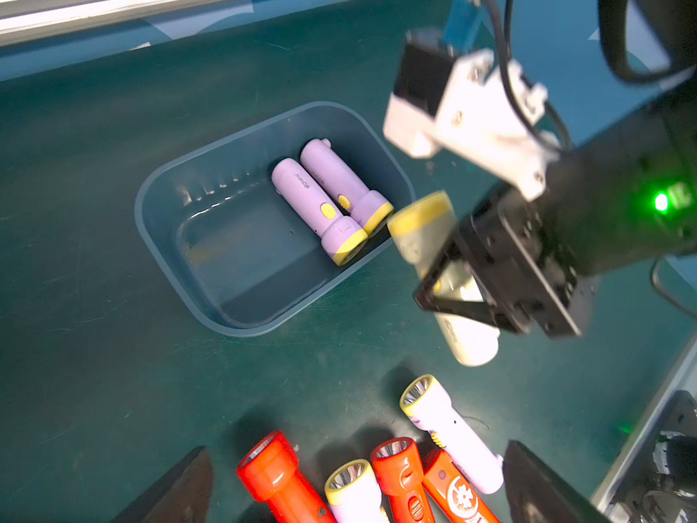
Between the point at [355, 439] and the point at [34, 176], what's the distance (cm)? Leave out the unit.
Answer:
39.3
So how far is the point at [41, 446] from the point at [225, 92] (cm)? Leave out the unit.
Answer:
37.0
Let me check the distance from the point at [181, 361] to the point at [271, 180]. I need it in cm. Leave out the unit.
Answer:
20.0
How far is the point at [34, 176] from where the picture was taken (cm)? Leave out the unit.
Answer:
29.2
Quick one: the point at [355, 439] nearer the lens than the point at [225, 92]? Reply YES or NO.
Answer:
YES
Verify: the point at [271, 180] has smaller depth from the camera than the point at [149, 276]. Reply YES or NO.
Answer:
NO
